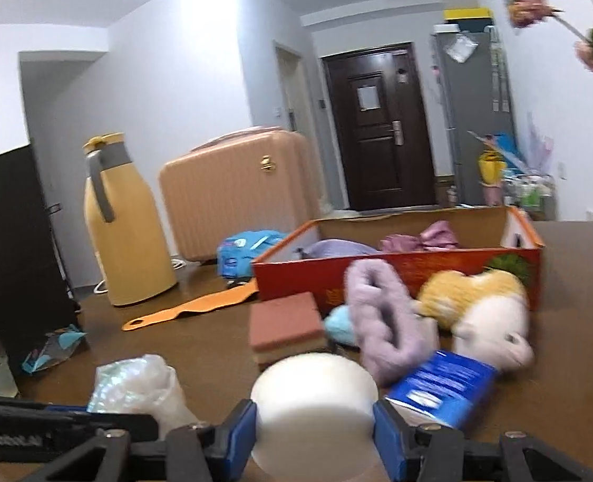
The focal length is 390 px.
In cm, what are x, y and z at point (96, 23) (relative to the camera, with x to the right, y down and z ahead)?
(-188.5, -216.9, 298.1)

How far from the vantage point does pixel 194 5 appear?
2.795 metres

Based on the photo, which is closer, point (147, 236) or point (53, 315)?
point (53, 315)

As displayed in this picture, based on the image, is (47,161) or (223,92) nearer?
(223,92)

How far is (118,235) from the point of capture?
0.638m

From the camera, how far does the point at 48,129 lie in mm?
3647

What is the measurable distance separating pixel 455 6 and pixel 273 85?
75.46 inches

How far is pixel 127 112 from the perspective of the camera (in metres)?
3.258

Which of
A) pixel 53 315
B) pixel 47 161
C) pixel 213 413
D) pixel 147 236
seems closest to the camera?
pixel 213 413

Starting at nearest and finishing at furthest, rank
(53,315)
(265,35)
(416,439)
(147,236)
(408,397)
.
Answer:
(416,439) → (408,397) → (53,315) → (147,236) → (265,35)

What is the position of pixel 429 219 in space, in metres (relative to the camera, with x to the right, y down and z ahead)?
(0.204, -0.039, 0.586)

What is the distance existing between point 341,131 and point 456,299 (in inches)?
187.45

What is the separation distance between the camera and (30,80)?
3300 millimetres

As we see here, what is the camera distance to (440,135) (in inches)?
175.68

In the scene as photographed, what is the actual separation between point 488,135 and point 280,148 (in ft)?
8.647

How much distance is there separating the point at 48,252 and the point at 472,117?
3035 millimetres

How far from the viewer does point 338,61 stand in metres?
4.619

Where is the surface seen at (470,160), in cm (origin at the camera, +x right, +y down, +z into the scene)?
(136.8, -69.8, 290.0)

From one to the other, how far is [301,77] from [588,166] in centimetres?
345.6

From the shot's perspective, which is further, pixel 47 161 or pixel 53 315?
pixel 47 161

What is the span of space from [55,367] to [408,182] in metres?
4.676

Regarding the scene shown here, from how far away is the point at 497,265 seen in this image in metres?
0.353

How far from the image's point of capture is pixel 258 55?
3.156 metres
